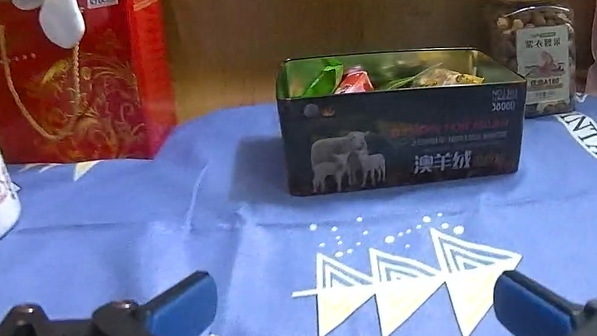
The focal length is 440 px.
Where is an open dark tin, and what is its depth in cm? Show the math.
Position in the image: (400, 135)
Endpoints: (280, 129), (525, 105)
Span in the image = √((525 - 280)² + (129 - 105)²) = 246 px
True span ≈ 19.8 cm
Depth = focal length × true span / span in the image = 440 × 19.8 / 246 = 35.4 cm
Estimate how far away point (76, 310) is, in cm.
24.0
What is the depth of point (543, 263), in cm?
27.1
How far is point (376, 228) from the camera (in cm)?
31.3
